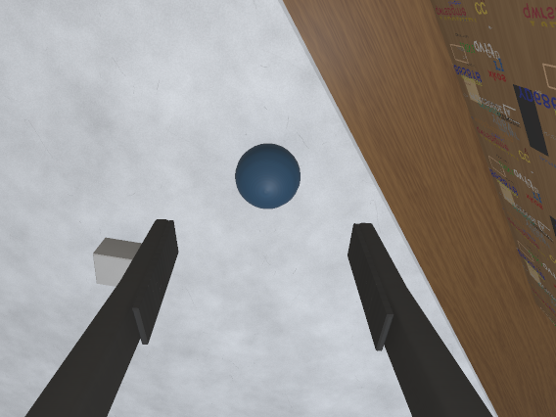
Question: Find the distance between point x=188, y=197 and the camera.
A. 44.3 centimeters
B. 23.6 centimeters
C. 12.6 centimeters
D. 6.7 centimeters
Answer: B

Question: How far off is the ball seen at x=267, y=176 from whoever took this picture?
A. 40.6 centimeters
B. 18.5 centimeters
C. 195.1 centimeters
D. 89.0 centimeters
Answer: B

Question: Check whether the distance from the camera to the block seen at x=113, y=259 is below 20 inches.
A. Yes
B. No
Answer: A

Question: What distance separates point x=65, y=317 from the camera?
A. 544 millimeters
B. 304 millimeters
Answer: B

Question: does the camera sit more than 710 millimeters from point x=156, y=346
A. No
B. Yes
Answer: A

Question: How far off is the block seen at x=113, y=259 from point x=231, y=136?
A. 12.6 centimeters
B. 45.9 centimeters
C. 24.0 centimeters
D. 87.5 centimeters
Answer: A

